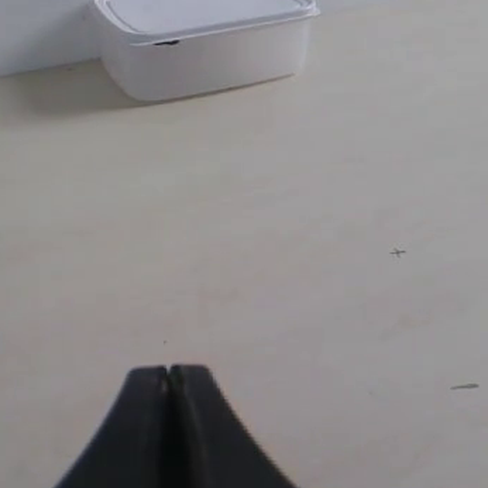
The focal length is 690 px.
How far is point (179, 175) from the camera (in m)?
0.51
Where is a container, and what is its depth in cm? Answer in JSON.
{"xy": [193, 37], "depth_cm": 57.7}
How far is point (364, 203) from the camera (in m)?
0.47
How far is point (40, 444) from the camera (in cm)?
32.0
